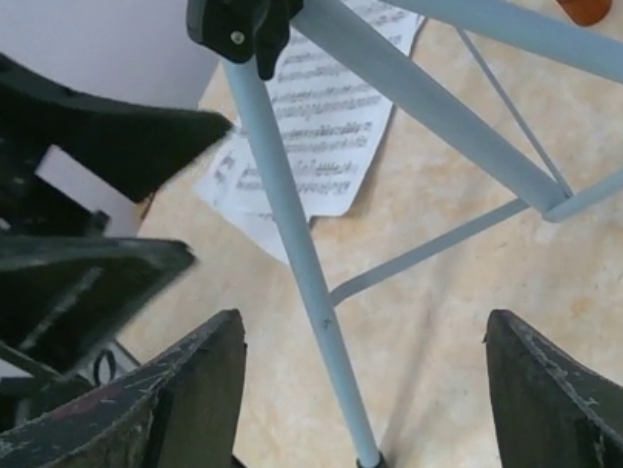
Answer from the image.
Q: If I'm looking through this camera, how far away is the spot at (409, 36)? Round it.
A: about 56 centimetres
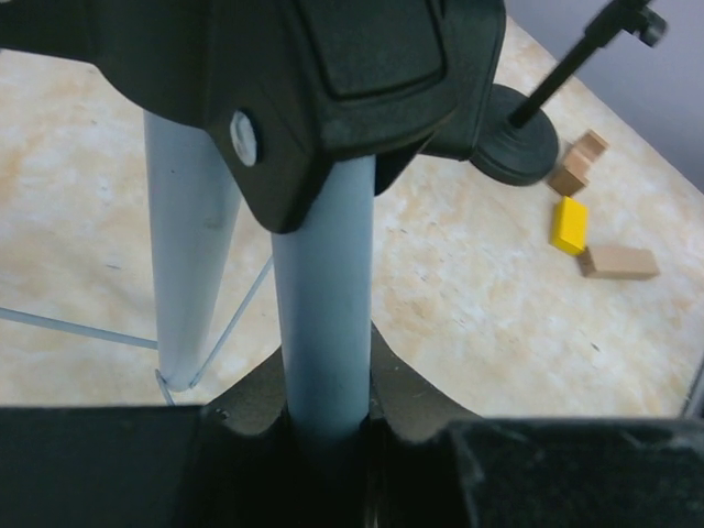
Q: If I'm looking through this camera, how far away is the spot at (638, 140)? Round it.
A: about 54 centimetres
